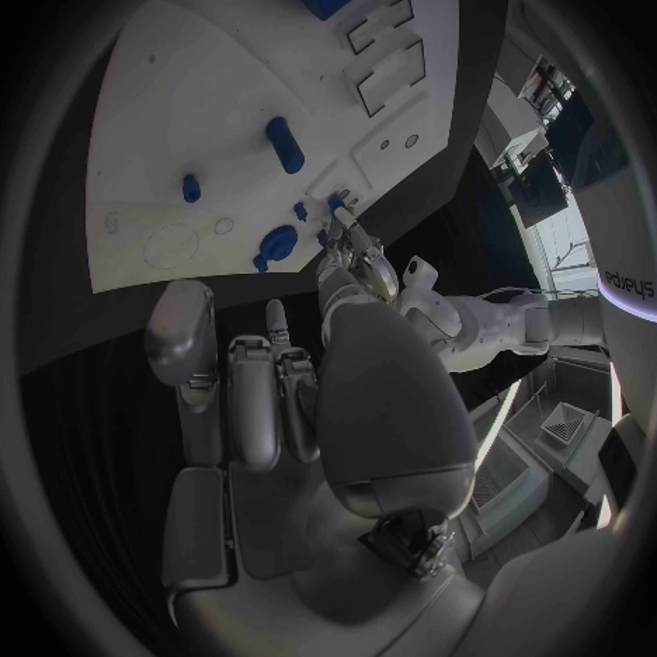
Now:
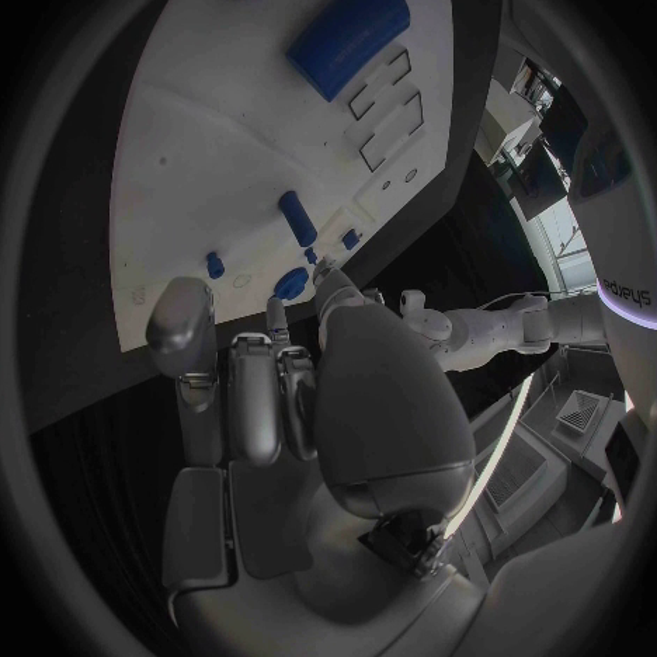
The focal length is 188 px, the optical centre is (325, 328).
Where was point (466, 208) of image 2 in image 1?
[466, 206]
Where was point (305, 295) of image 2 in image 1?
[294, 261]
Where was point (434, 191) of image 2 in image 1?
[435, 171]
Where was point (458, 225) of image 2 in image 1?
[456, 221]
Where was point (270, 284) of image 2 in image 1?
[255, 239]
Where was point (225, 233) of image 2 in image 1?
[206, 155]
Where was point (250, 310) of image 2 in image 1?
[234, 268]
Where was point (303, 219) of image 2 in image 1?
[291, 143]
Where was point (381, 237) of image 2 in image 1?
[377, 212]
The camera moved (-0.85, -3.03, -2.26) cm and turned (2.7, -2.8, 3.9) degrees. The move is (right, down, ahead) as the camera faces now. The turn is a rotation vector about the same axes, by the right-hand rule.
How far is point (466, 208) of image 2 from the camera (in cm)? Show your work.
In image 1: (466, 206)
Lens distortion: too large to triangulate
Depth: about 100.0 cm
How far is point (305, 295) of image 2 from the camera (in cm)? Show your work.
In image 1: (294, 261)
Lens distortion: too large to triangulate
Depth: about 42.6 cm
